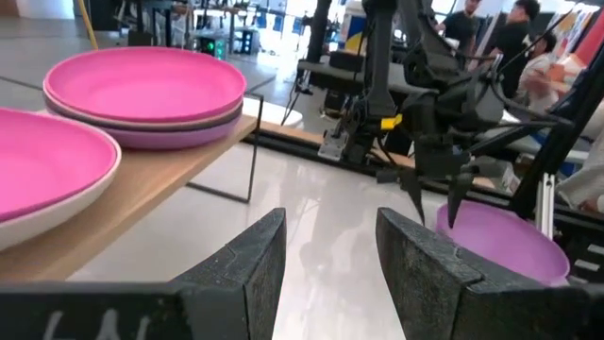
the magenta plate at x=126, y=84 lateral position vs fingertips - Left: 22 centimeters
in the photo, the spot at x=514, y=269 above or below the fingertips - Below
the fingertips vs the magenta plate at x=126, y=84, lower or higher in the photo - Lower
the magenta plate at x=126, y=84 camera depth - 35 centimeters
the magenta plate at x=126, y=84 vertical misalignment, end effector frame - Up: 3 centimeters
